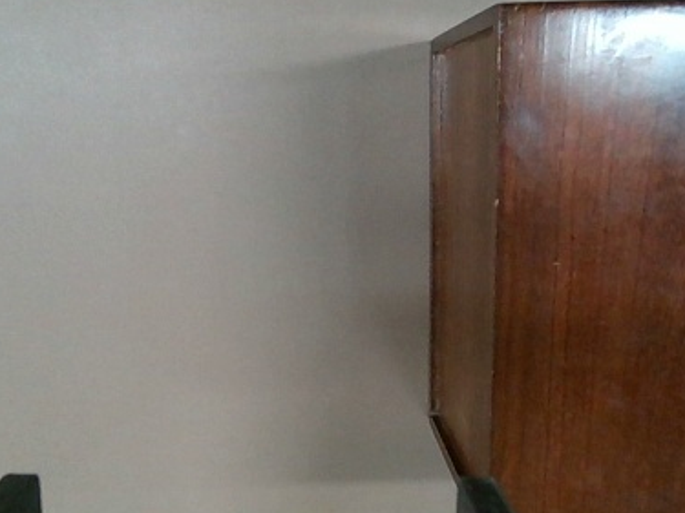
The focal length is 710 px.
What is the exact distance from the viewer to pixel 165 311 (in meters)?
0.637

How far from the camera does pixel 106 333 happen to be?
637mm

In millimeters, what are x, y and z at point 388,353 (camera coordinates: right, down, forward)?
(41, 89, 657)

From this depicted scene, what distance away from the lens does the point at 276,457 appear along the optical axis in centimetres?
67.1

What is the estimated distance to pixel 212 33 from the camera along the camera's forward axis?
0.593 metres

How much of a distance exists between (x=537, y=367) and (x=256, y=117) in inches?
12.46

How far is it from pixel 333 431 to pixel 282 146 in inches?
10.61

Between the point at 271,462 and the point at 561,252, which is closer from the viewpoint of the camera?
the point at 561,252

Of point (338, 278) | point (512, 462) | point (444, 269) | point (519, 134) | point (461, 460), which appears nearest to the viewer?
point (519, 134)

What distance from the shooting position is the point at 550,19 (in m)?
0.405

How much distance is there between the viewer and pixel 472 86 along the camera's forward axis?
47.4 centimetres

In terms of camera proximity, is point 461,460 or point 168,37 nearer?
point 461,460

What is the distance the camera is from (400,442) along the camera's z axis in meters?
0.675

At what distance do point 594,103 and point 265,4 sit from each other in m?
0.300

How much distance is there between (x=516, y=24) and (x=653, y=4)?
0.079 meters

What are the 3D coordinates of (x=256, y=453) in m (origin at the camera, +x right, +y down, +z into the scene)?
(-0.082, 0.187, 0.669)

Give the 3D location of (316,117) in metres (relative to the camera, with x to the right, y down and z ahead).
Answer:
(-0.023, -0.120, 0.612)

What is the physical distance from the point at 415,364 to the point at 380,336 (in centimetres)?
4.2

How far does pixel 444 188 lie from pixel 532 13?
0.190 m

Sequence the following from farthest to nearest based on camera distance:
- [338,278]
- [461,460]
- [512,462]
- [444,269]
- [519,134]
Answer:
[338,278], [444,269], [461,460], [512,462], [519,134]

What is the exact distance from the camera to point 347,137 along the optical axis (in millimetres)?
617

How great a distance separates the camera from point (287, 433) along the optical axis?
2.187 ft

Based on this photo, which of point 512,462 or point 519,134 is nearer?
point 519,134
